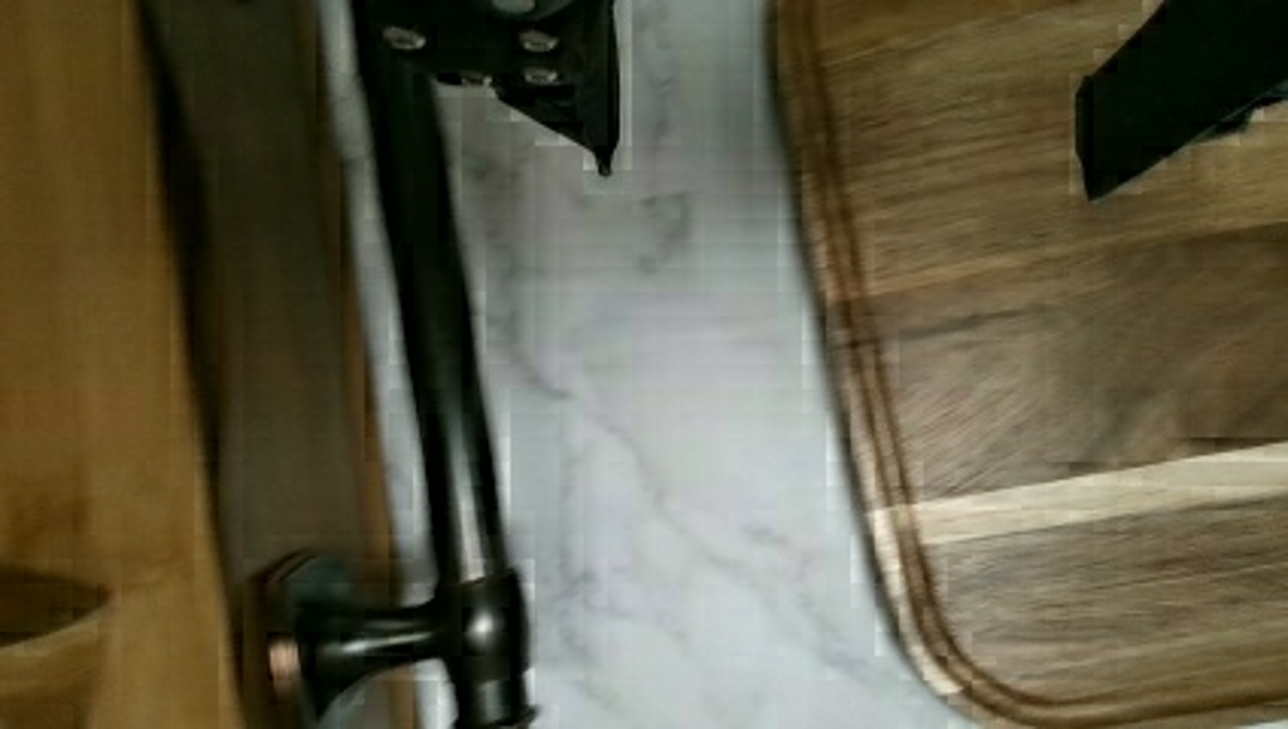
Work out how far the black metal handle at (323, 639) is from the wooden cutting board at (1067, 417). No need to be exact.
24 centimetres
